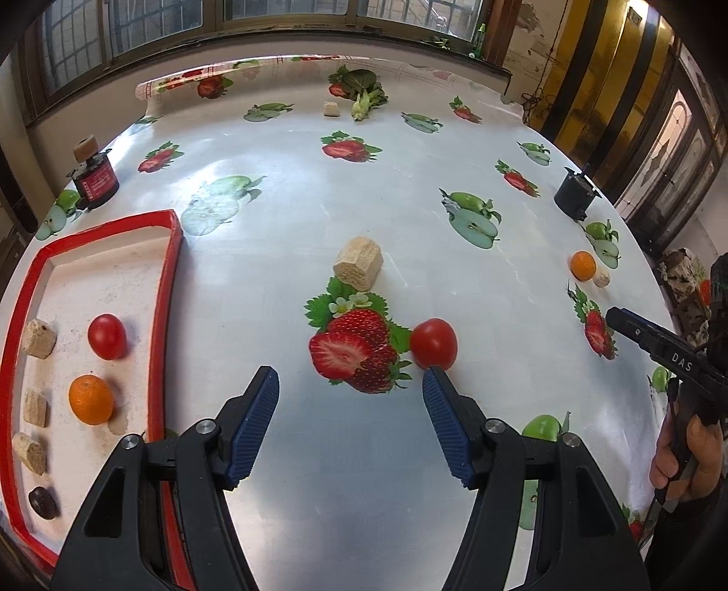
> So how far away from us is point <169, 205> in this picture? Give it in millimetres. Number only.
241
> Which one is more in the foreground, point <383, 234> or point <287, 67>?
point <383, 234>
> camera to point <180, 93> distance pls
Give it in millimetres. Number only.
371
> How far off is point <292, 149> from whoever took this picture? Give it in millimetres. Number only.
310
